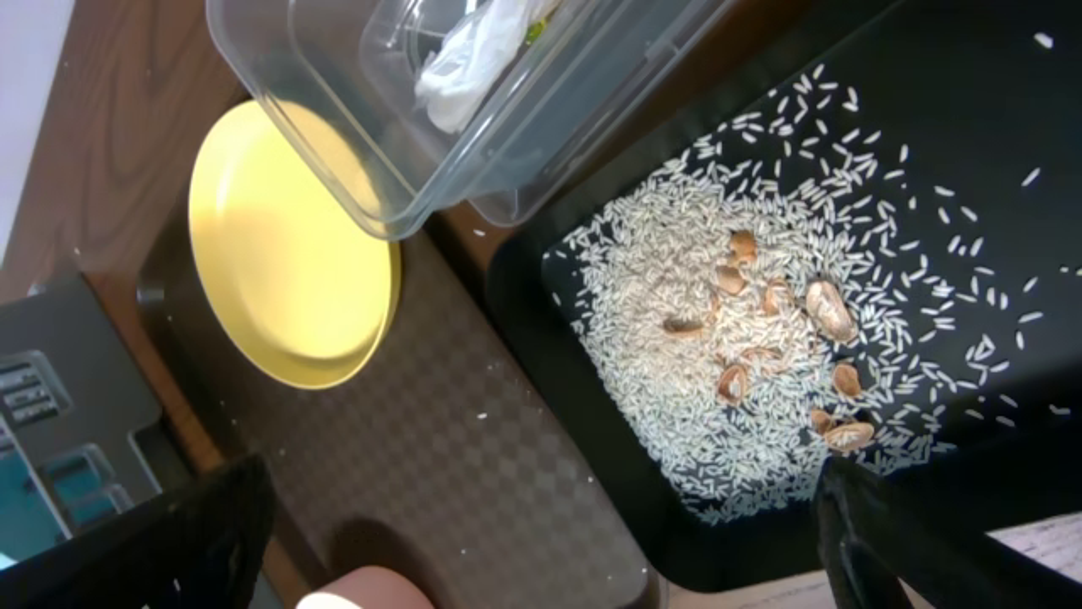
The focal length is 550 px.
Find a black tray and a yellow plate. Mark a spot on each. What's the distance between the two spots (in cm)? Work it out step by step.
Black tray: pixel (1005, 482), depth ≈ 20.7 cm
Yellow plate: pixel (298, 276), depth ≈ 37.3 cm
Difference across the image ≈ 35.2 cm
Depth difference = 37.3 - 20.7 = 16.6 cm
Total distance = √(difference across the image² + depth difference²) = √(35.2² + 16.6²) = 38.9 cm
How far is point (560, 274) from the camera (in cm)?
28.6
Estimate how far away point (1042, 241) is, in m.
0.194
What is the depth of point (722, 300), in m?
0.249
